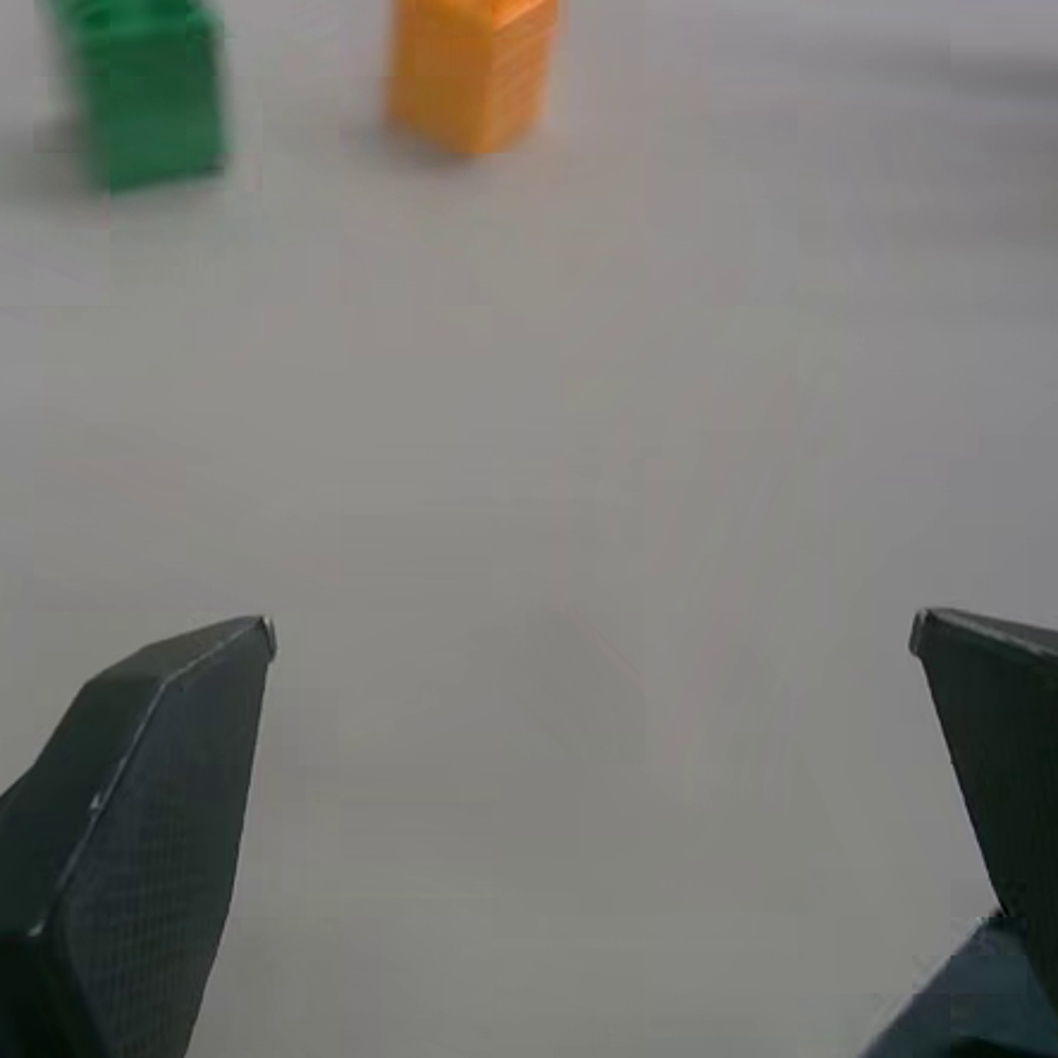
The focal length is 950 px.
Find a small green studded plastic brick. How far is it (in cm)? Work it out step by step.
Position in the image: (139, 58)
Edges: (75, 95), (220, 87)
Size in the image = sqrt((220 - 75)^2 + (95 - 87)^2) = 145 px
Physical size: about 3.0 cm
Distance = focal length * physical size / size in the image = 950 * 3.0 / 145 = 19.7 cm
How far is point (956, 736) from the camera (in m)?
0.09
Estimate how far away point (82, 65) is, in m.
0.19
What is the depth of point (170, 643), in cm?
8.9
